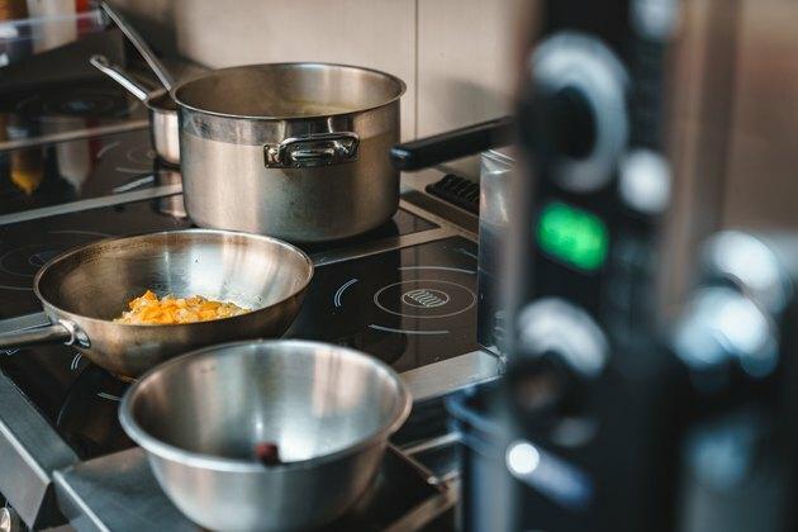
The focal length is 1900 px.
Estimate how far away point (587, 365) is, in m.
1.176
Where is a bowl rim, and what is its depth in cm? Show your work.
Position in the image: (251, 464)
Endpoints: (122, 423), (411, 403)
Span in pixels = √((411 − 122)² + (423 − 403)²) = 290 px
Real span ≈ 23.3 cm
Distance from the camera = focal length × real span ÷ span in pixels = 1900 × 23.3 ÷ 290 = 152.7 cm
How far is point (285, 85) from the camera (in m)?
2.300
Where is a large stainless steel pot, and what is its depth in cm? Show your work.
Position in the image: (290, 150)
Endpoints: (181, 147), (386, 152)
Span in pixels = √((386 − 181)² + (152 − 147)²) = 205 px
Real span ≈ 22.3 cm
Distance from the camera = focal length × real span ÷ span in pixels = 1900 × 22.3 ÷ 205 = 206.7 cm
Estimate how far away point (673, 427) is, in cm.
114.7
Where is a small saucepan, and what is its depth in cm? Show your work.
Position in the image: (155, 108)
Endpoints: (98, 55), (179, 164)
Span in pixels = √((179 − 98)² + (164 − 55)²) = 136 px
Real span ≈ 17.6 cm
Distance from the camera = focal length × real span ÷ span in pixels = 1900 × 17.6 ÷ 136 = 245.9 cm
